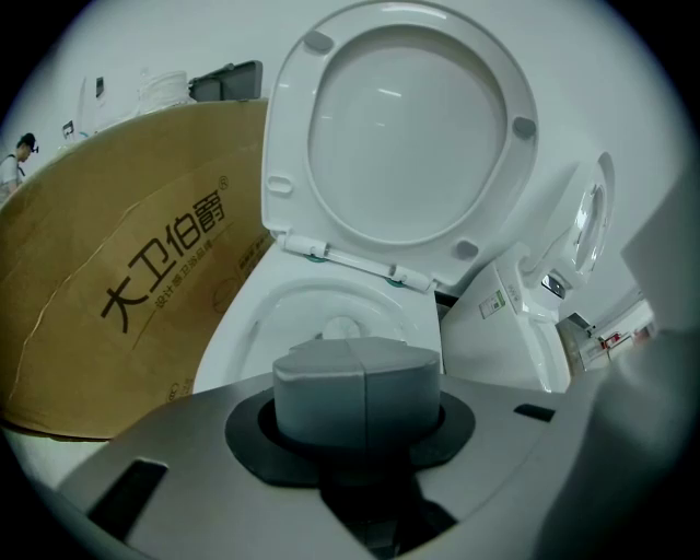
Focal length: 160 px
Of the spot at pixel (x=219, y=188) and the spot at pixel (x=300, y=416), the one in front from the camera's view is the spot at pixel (x=300, y=416).
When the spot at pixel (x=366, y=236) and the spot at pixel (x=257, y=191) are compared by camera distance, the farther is the spot at pixel (x=257, y=191).
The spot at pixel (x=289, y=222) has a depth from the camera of 10.0 inches.
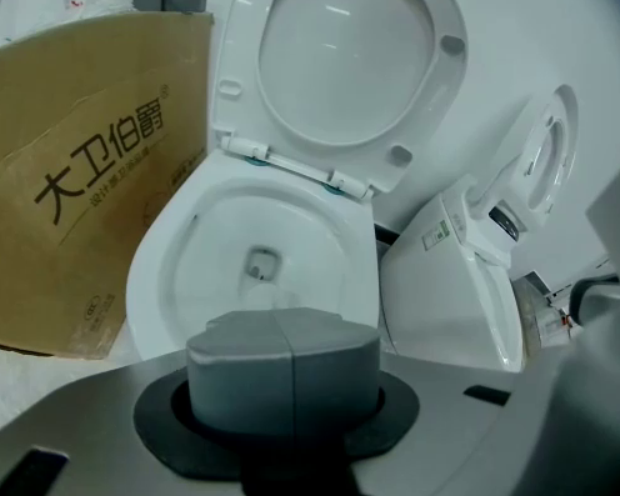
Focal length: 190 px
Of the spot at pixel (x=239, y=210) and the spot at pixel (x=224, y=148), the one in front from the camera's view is the spot at pixel (x=224, y=148).
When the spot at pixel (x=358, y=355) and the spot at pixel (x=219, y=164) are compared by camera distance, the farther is the spot at pixel (x=219, y=164).
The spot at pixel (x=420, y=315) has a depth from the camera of 23.3 inches.
